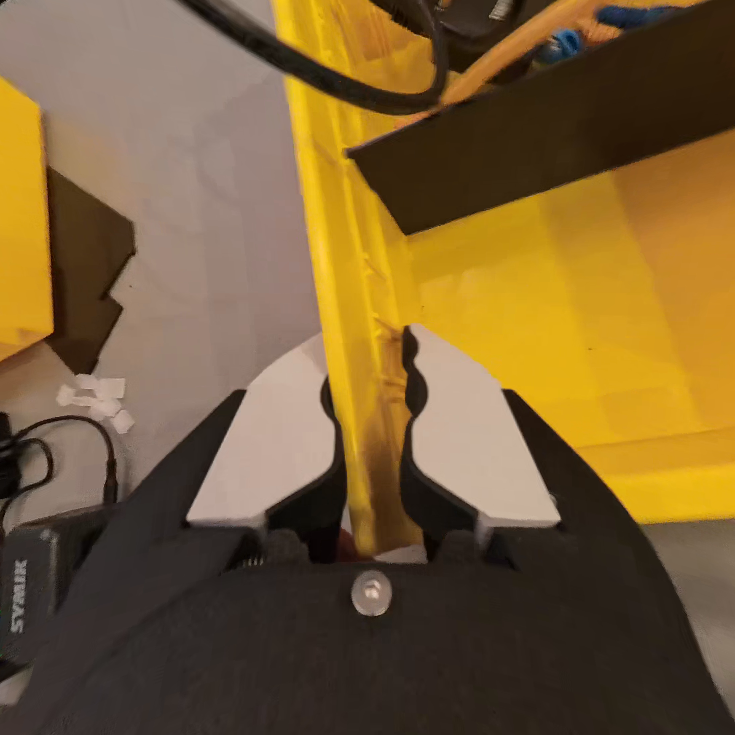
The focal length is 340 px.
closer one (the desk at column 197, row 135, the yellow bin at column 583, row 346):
yellow bin
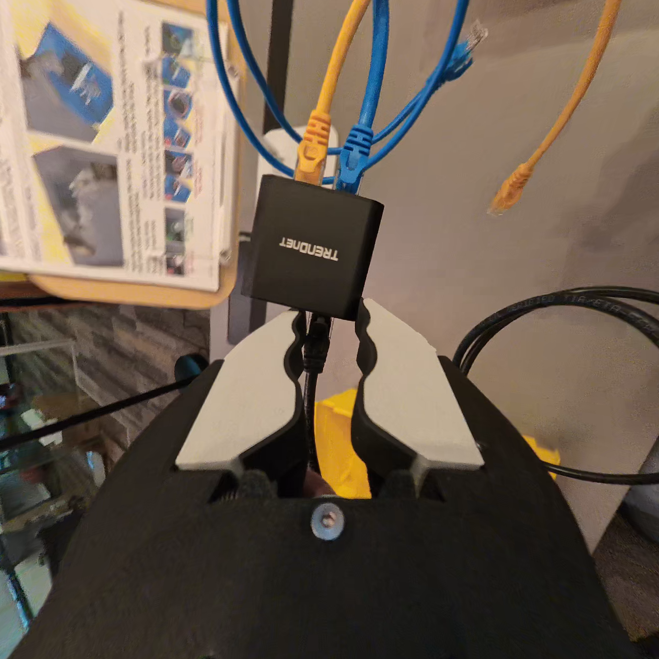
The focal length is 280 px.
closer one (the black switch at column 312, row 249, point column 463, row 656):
point column 463, row 656
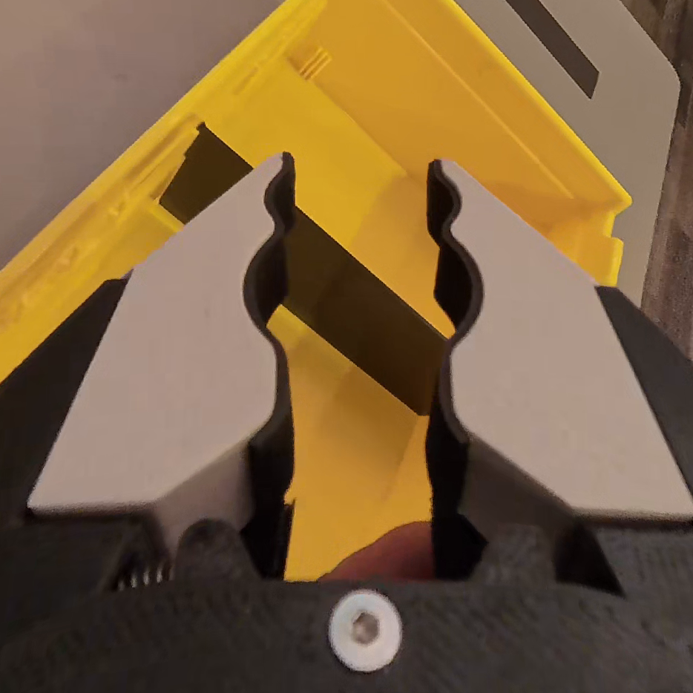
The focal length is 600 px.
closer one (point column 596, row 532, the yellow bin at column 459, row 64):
point column 596, row 532
